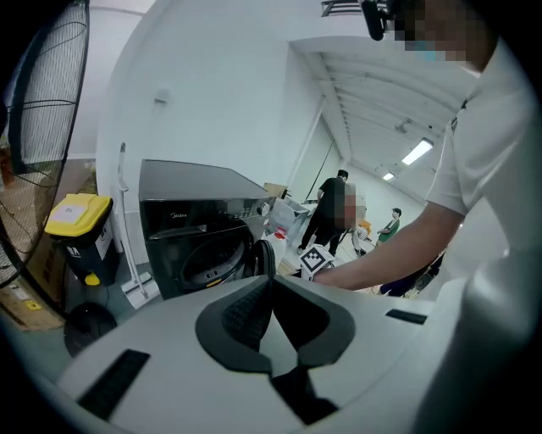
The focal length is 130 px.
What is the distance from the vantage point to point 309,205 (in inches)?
162.63

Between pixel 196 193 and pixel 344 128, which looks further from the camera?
pixel 344 128

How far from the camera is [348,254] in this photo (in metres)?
2.95

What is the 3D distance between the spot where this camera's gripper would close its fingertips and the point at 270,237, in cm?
114.9

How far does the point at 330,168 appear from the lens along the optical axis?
404.1 centimetres

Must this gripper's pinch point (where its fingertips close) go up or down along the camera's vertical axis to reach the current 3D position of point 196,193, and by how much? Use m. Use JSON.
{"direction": "up", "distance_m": 0.124}

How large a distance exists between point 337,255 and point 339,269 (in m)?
2.92

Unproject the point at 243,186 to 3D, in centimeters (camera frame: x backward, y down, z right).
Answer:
(-61.2, -14.2, -13.3)

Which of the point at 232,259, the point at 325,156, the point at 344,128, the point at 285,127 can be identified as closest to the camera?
the point at 232,259

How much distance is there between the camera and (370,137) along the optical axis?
7.636ft

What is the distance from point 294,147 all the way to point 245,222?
1712mm

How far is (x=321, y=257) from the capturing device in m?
0.32

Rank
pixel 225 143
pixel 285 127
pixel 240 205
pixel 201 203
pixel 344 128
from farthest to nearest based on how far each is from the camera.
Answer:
pixel 344 128 → pixel 285 127 → pixel 225 143 → pixel 240 205 → pixel 201 203

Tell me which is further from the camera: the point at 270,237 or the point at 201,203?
the point at 270,237

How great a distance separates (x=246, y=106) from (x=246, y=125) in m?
0.17

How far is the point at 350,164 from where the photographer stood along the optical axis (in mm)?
4572

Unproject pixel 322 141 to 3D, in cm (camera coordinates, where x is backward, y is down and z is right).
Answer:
(-259.7, -173.1, 119.5)

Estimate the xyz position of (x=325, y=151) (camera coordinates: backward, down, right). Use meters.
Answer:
(-3.043, -1.721, 1.466)

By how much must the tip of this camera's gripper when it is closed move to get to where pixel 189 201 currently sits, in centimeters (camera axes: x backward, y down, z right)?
(-22.1, -9.5, -24.2)

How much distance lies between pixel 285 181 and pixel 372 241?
4853 millimetres

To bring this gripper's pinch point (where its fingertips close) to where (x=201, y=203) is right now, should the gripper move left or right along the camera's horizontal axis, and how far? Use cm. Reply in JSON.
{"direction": "left", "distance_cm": 21.9}

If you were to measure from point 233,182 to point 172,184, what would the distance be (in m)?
0.30

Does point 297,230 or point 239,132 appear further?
point 297,230

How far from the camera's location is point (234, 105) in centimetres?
86.5

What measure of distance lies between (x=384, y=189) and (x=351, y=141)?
2.53 meters

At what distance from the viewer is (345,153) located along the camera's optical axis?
13.330 ft

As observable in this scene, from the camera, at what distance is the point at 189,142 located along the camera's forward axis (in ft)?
2.60
